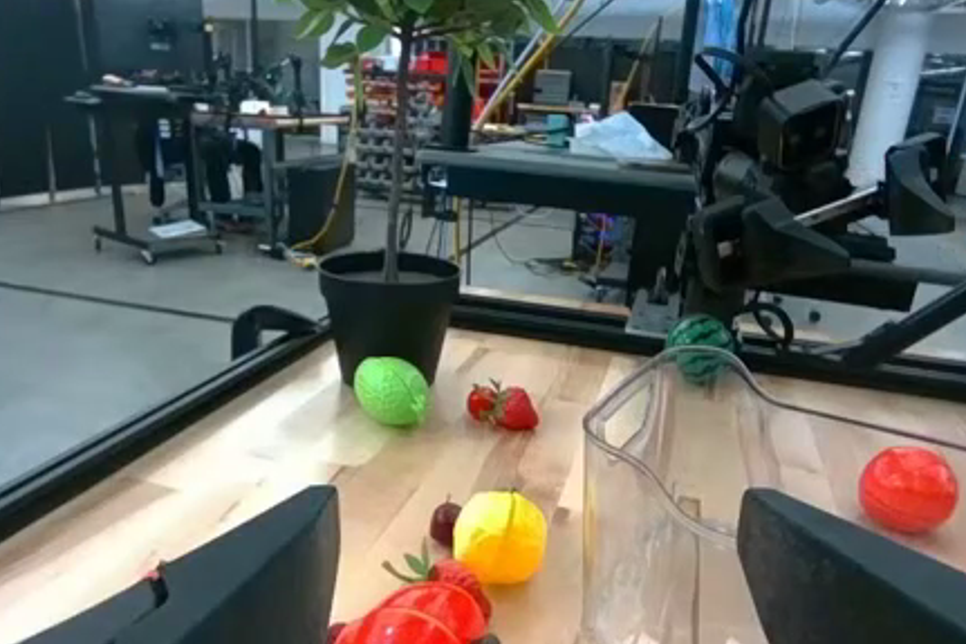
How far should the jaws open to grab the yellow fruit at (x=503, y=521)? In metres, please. 0.048
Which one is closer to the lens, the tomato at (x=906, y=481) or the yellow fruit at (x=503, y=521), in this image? yellow fruit
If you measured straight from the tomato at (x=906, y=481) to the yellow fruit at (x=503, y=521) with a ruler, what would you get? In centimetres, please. 27.3
